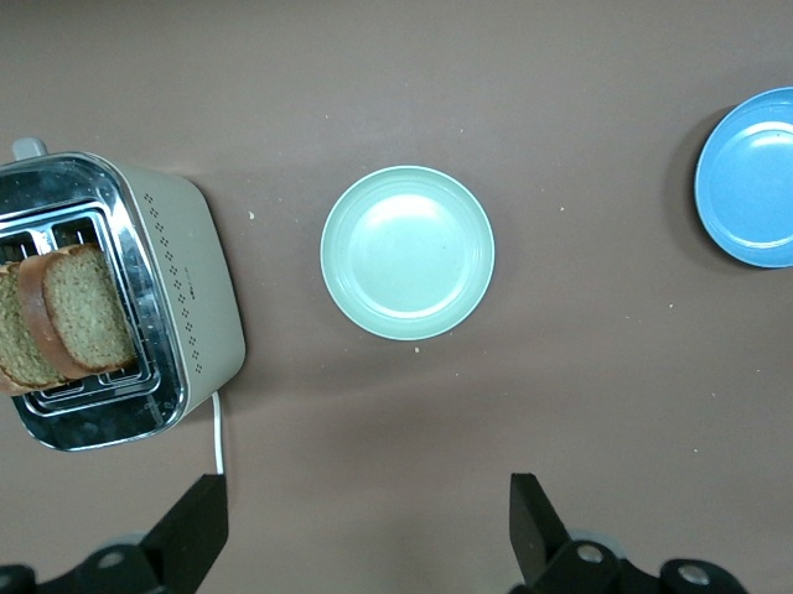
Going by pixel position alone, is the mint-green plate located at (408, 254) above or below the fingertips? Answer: Above
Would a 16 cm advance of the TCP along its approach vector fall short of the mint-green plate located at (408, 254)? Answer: Yep
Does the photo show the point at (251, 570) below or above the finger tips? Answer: Below
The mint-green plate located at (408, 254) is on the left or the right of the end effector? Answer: Right
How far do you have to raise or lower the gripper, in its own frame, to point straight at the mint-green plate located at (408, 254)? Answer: Up by 8.3 cm
